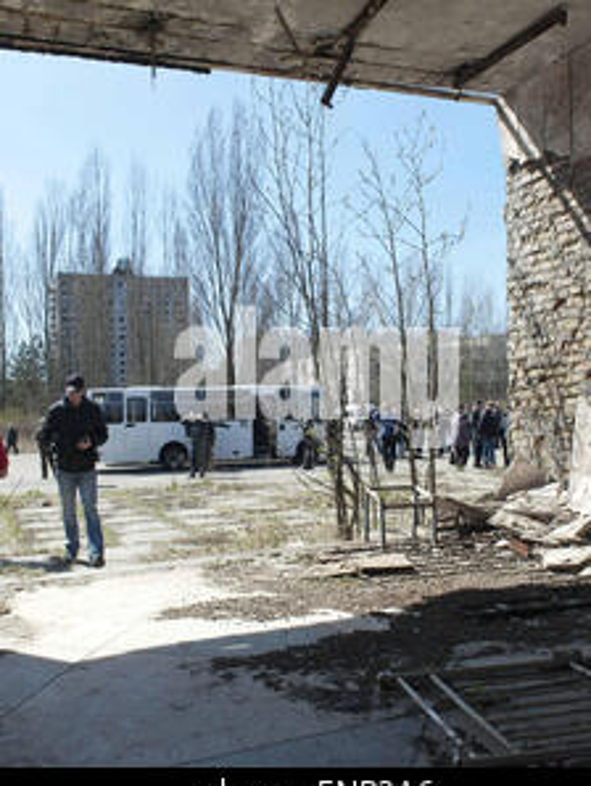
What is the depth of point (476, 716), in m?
2.552
